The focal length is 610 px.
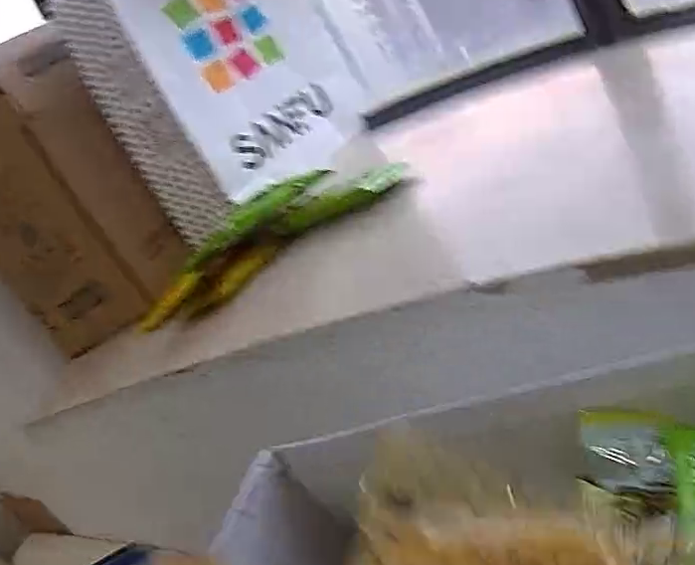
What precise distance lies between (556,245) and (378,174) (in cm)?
27.1

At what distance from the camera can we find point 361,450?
278mm

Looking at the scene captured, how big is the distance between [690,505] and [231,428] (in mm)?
387

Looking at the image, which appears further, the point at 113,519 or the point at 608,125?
the point at 113,519

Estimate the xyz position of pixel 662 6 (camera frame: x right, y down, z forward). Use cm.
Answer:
(36.4, -37.7, 65.3)

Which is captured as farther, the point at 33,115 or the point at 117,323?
the point at 117,323

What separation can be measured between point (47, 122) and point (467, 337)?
1.834 ft

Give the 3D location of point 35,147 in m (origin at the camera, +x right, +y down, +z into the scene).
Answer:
(-0.355, -0.168, 0.619)

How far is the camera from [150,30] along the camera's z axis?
639 mm

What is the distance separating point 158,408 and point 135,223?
0.872ft

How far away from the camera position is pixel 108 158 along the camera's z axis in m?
0.682

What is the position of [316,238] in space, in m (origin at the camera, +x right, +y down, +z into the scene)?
(-0.028, -0.040, 0.547)

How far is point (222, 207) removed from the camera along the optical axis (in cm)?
69.7

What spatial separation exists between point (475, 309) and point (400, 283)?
0.197ft

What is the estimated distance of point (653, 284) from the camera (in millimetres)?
253

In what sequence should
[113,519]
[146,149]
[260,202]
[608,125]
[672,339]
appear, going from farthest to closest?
[113,519] > [146,149] > [260,202] > [608,125] > [672,339]

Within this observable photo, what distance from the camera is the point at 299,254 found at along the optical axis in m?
0.532

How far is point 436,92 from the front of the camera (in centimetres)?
84.7

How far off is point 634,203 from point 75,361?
2.444ft

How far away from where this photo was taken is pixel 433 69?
86.3 centimetres

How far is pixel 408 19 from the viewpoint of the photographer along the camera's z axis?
83.5cm

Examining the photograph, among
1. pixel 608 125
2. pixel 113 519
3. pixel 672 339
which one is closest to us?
pixel 672 339

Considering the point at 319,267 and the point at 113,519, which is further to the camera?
the point at 113,519
